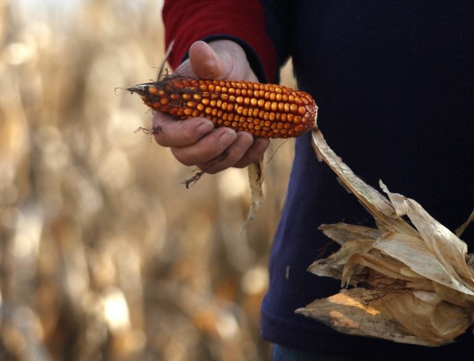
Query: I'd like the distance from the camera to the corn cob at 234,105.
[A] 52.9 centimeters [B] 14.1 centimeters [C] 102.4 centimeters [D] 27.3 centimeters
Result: [C]
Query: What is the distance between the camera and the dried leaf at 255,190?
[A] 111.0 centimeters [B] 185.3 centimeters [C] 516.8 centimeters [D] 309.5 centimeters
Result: [A]
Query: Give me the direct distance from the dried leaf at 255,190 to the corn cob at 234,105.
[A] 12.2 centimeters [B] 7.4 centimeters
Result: [A]
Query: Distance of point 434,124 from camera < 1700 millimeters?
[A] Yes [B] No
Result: [A]
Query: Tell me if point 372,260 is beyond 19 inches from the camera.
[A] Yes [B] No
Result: [A]
